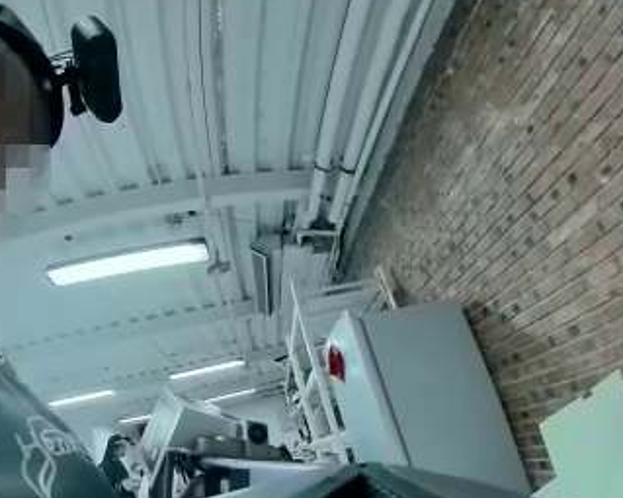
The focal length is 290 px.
If I'm looking through this camera, how far away is the spot at pixel column 301, row 139 (feet)?
Answer:
About 6.8ft.
Quick one: depth of the spot at pixel column 200, row 473 (feet)?
Answer:
0.5ft from the camera.
If you measured from the camera, would the spot at pixel column 147, row 247 or the spot at pixel column 487, row 184 be closer?
Answer:
Should be the spot at pixel column 487, row 184.
Depth check: is the spot at pixel column 180, row 354 in front of the spot at pixel column 440, row 249 from the camera's point of view? (Y/N)
Answer:
N
The spot at pixel column 317, row 213 is how far from the camera (feet)?
Answer:
About 7.0ft.
